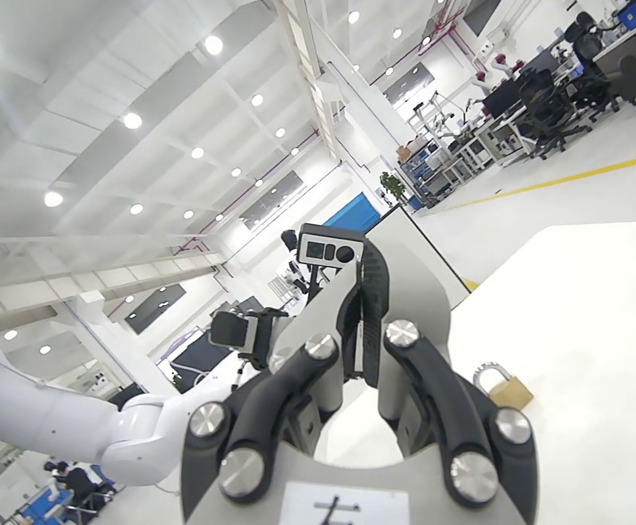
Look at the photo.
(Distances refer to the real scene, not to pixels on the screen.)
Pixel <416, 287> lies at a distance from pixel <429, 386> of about 3.2cm.
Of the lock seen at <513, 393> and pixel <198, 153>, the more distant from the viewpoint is pixel <198, 153>.
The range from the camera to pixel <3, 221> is 356.9cm.
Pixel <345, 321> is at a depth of 10.6cm.
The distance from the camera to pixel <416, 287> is 9.6cm.
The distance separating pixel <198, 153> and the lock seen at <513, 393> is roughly 540.8cm.
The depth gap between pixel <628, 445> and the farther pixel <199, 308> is 584.7cm.
